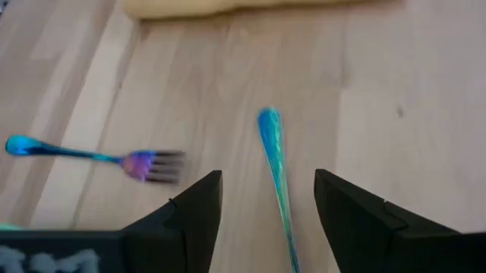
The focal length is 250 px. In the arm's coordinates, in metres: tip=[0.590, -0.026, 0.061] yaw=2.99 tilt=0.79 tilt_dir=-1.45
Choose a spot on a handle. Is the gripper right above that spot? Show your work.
Handle: pixel (274, 164)
Spot straight below the gripper: (282, 197)
Offset right in the image ~ -0.004 m
Offset up in the image ~ 0.022 m
Image right, in the arm's axes = (cos(yaw), sin(yaw)) = (cos(2.99), sin(2.99)) = (-0.989, 0.151)
Image up, in the arm's axes = (-sin(yaw), cos(yaw)) = (-0.151, -0.989)
Move = offset right * image right + offset up * image up = -0.004 * (-0.989, 0.151) + 0.022 * (-0.151, -0.989) = (0.001, -0.022) m
Target = tip + move = (0.590, -0.026) + (0.001, -0.022) = (0.591, -0.048) m
Distance to move = sqrt(0.001**2 + (-0.022)**2) = 0.022 m
Lined up (within 0.02 m)? 0.022 >= 0.02, so no
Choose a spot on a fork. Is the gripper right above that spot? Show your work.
Fork: pixel (140, 162)
Spot straight below the gripper: (282, 197)
Offset right in the image ~ -0.109 m
Offset up in the image ~ 0.030 m
Image right, in the arm's axes = (cos(yaw), sin(yaw)) = (cos(2.99), sin(2.99)) = (-0.989, 0.151)
Image up, in the arm's axes = (-sin(yaw), cos(yaw)) = (-0.151, -0.989)
Move = offset right * image right + offset up * image up = -0.109 * (-0.989, 0.151) + 0.030 * (-0.151, -0.989) = (0.103, -0.046) m
Target = tip + move = (0.590, -0.026) + (0.103, -0.046) = (0.693, -0.072) m
Distance to move = sqrt(0.103**2 + (-0.046)**2) = 0.113 m
Lined up (within 0.02 m)? 0.113 >= 0.02, so no
